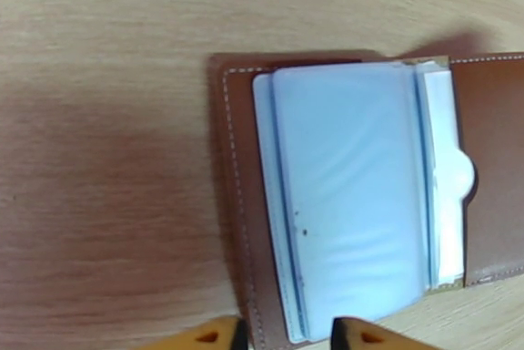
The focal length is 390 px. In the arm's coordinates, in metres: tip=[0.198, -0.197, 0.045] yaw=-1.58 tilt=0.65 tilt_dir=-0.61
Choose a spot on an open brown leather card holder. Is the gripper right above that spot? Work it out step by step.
Open brown leather card holder: pixel (508, 159)
Spot straight below the gripper: (250, 292)
Gap right in the image ≈ 0.111 m
Gap up in the image ≈ 0.045 m
Image right, in the arm's axes = (cos(yaw), sin(yaw)) = (cos(-1.58), sin(-1.58)) = (-0.009, -1.000)
Image up, in the arm's axes = (-sin(yaw), cos(yaw)) = (1.000, -0.009)
Move = gap right · image right + gap up · image up = 0.111 · (-0.009, -1.000) + 0.045 · (1.000, -0.009) = (0.044, -0.111) m
Goal = tip + move = (0.198, -0.197) + (0.044, -0.111) = (0.242, -0.308) m
Distance to move = √(0.044² + (-0.111)²) = 0.119 m
Lined up (within 0.02 m)? 0.119 ≥ 0.02, so no
